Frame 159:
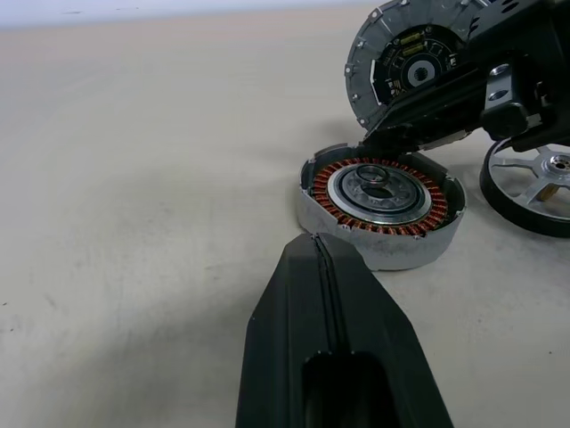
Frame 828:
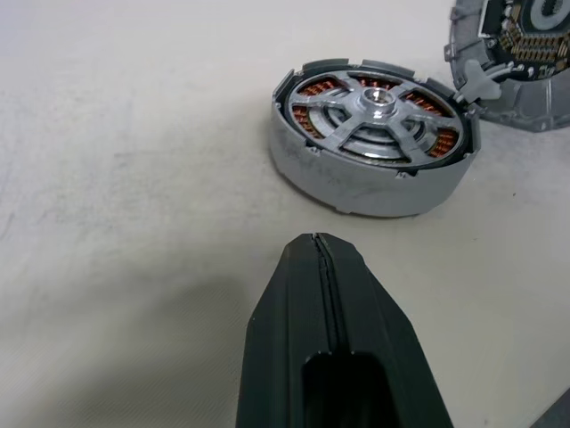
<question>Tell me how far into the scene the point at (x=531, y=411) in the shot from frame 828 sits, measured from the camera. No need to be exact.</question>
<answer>I'd say 10 cm.</answer>
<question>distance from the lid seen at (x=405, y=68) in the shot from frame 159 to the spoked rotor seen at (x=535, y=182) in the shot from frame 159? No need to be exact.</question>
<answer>I'd say 10 cm.</answer>
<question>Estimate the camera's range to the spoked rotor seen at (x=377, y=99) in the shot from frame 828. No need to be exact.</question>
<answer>16 cm.</answer>
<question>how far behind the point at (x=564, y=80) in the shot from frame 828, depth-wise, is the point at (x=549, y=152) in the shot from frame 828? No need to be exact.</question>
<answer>About 5 cm.</answer>
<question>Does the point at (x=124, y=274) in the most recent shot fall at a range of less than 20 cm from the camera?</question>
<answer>Yep.</answer>
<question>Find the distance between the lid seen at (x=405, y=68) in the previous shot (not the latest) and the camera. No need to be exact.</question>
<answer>It's about 21 cm away.</answer>
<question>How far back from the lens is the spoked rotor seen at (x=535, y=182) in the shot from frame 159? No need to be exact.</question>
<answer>21 cm from the camera.</answer>
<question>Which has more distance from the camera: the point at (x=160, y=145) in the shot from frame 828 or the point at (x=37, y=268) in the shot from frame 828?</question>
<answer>The point at (x=160, y=145) in the shot from frame 828 is the more distant one.</answer>
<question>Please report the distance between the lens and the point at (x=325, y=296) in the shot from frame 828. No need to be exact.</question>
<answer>Close to 7 cm.</answer>
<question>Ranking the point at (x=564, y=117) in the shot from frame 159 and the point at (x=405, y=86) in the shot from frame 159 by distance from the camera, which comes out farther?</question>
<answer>The farther one is the point at (x=405, y=86) in the shot from frame 159.</answer>
